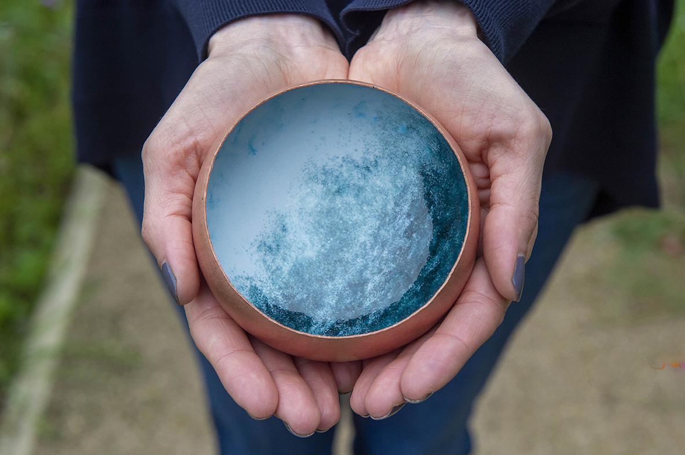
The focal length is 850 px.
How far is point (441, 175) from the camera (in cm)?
37.1
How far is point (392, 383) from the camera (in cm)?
33.3
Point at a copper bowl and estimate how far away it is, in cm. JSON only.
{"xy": [336, 222], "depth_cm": 37.9}
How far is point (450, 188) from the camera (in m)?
0.37
